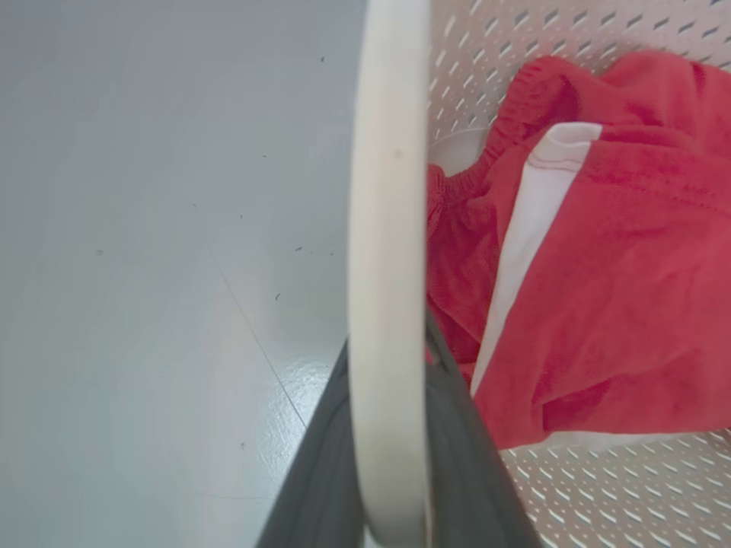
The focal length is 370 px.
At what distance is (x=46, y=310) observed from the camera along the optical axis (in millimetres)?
260

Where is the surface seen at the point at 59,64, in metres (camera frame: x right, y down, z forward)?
(-0.220, -0.151, 0.268)

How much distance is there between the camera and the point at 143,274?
254 millimetres

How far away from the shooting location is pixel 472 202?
16.6 centimetres

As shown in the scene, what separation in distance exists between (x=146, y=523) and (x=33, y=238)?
20.4 cm

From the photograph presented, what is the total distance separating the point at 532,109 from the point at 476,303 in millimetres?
90

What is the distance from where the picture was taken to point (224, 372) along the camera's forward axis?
24.2 centimetres

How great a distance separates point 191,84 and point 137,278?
13.7cm

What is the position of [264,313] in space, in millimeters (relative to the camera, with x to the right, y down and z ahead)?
(-64, 25, 243)

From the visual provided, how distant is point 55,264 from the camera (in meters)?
0.261

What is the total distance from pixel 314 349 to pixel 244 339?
0.045 meters

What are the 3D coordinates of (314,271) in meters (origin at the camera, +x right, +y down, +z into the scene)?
(-0.033, -0.002, 0.244)

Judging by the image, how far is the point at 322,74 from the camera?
0.248 metres

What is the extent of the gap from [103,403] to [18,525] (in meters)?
0.107

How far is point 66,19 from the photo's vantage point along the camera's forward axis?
26.8 centimetres

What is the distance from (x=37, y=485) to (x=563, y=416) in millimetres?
330

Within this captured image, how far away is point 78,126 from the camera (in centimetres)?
26.4

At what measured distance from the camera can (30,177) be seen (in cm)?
26.5
